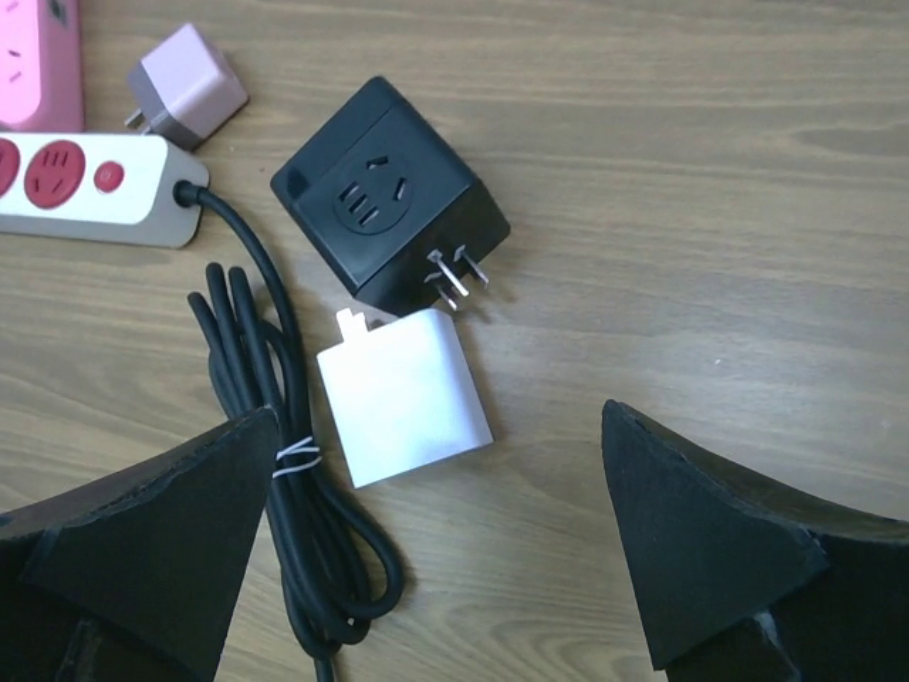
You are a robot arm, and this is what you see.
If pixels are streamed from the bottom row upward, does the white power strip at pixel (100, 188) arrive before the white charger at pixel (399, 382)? no
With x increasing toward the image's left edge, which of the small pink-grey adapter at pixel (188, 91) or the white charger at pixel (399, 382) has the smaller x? the white charger
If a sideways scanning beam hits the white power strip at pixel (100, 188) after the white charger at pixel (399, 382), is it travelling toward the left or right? left
